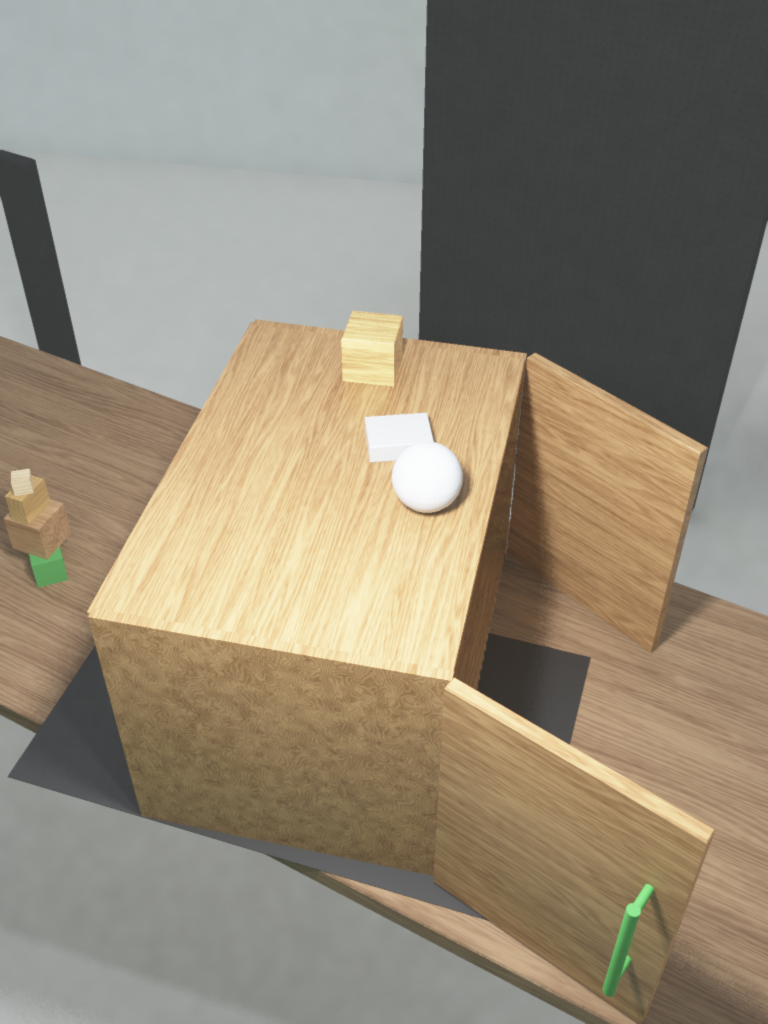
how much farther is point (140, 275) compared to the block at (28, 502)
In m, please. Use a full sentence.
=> Point (140, 275) is farther from the camera than the block at (28, 502) by 2.24 m.
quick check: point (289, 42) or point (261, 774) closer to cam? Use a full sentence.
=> Measured from the camera, the closer of point (289, 42) and point (261, 774) is point (261, 774).
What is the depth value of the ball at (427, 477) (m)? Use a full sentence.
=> The camera is separated from the ball at (427, 477) by 1.02 m.
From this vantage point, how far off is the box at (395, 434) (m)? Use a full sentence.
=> The camera is separated from the box at (395, 434) by 1.12 m.
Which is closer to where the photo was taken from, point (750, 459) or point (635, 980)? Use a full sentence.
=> When point (750, 459) and point (635, 980) are compared by distance to the camera, the closer is point (635, 980).
